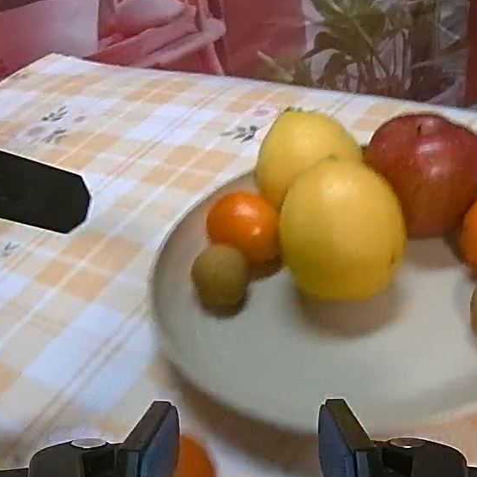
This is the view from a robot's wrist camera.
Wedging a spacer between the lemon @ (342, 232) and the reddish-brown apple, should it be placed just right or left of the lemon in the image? Right
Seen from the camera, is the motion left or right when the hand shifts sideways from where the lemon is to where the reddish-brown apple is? Right
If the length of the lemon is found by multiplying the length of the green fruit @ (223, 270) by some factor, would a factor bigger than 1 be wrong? No
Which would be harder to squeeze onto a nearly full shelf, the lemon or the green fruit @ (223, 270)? The lemon
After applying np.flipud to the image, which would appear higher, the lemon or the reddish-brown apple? The lemon
